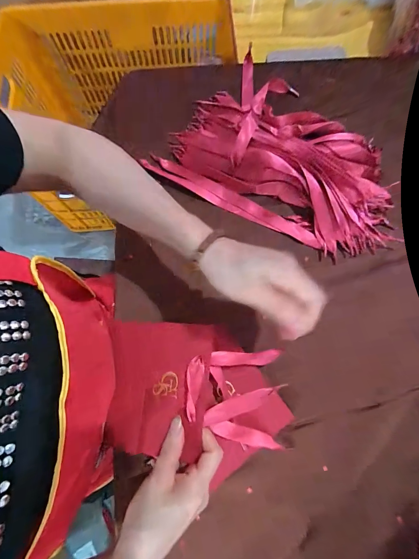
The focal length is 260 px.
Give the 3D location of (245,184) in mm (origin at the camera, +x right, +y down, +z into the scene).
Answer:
(55, -145, 394)

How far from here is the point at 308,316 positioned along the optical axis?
8.23 inches

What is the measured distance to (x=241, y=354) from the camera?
0.307 meters

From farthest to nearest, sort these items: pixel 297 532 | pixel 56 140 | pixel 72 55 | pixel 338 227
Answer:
pixel 72 55 > pixel 338 227 > pixel 297 532 > pixel 56 140

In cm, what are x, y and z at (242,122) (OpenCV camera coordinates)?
(4.7, -22.7, 37.4)

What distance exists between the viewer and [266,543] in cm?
28.7

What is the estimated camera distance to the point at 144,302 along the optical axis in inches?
13.70

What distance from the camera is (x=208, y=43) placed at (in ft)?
2.646

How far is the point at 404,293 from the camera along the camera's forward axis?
0.369 m

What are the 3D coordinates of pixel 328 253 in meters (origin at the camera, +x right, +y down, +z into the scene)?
(0.172, -0.038, 0.375)

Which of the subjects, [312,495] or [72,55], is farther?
[72,55]

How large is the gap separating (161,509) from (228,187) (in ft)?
1.284

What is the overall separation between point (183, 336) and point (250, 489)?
0.632 feet

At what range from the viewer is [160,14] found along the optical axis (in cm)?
73.4

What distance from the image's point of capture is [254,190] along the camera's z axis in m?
0.392

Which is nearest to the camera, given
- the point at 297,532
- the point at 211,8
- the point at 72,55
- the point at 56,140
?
the point at 56,140

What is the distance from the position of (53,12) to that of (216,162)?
0.741 meters

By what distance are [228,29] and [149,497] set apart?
106.6 cm

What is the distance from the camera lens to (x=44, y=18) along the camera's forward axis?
2.293 ft

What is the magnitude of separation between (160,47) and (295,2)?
1.441 ft

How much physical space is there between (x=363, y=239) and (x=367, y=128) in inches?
12.12

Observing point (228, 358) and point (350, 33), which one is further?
point (350, 33)

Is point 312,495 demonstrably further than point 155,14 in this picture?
No
